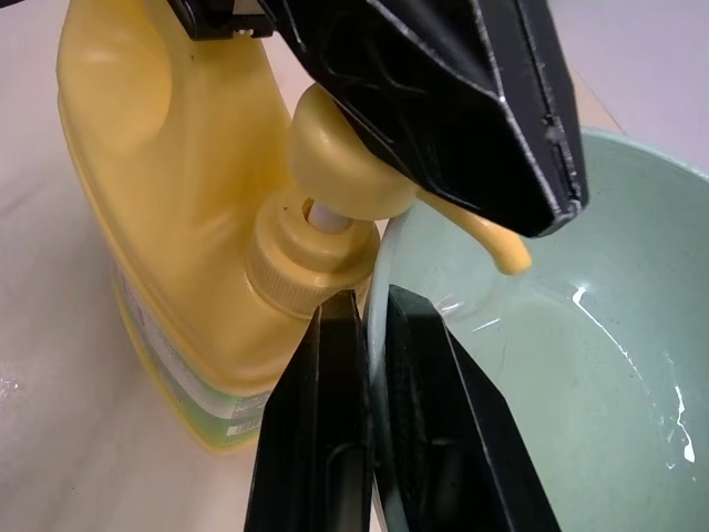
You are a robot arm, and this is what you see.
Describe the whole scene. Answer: A yellow pump bottle stands on a pale surface beside a light green bowl, with its spout reaching over the bowl. Black gripper fingers at the bottom are on either side of the bowl's rim. Another black gripper part is at the top, over the pump head.
Relative to the camera, is the spot at pixel [626, 270] nearer than the spot at pixel [216, 358]? True or false? Answer: false
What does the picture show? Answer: It shows black gripper parts around a yellow pump bottle and the rim of a pale green bowl.
The spot at pixel [95, 454] vs the spot at pixel [176, 263]: is the first one farther from the camera? True or false? Answer: true
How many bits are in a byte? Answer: Eight bits
please estimate depth for the spot at pixel [414, 369]
Use millimetres. Answer: Along the camera's viewing axis, the spot at pixel [414, 369] is 67 mm out.
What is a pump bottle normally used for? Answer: It is used to dispense a liquid, such as soap, in small amounts.
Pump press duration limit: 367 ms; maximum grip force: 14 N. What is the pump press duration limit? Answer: The pump press duration limit is 367 ms.
What distance separates the bowl @ [577, 367] from the camera? Use millimetres. Answer: Seen from the camera, the bowl @ [577, 367] lies at a depth of 136 mm.
